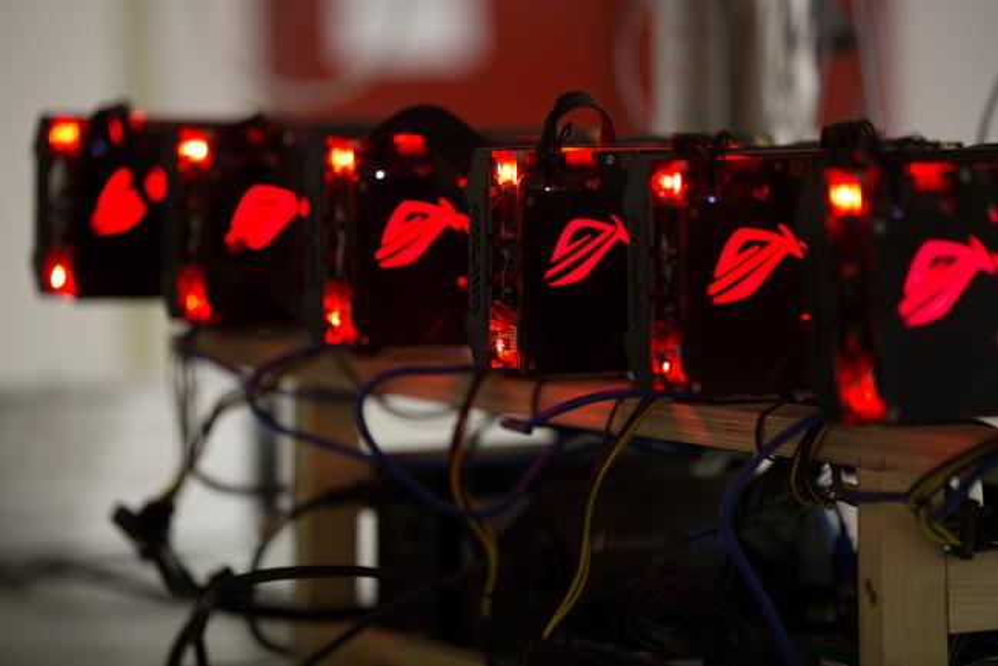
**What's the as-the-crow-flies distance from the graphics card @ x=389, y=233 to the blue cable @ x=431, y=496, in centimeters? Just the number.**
17

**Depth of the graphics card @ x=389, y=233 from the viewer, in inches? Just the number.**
57

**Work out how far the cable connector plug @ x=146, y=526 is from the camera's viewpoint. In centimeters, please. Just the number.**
165

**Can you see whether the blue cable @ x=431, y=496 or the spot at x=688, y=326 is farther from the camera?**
blue cable @ x=431, y=496

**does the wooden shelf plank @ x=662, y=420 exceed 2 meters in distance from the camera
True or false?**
False

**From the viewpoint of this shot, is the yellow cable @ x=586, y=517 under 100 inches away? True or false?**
True

